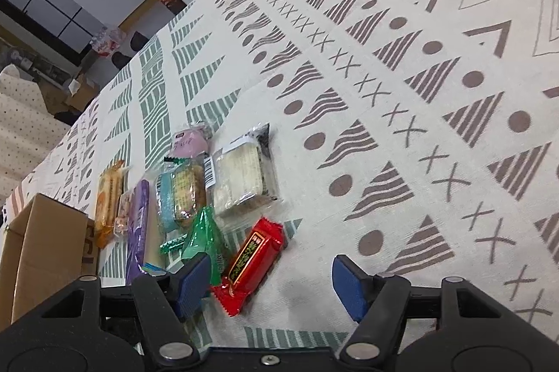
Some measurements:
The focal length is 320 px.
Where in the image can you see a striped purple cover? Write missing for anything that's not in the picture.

missing

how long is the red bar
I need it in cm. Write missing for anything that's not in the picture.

6.8 cm.

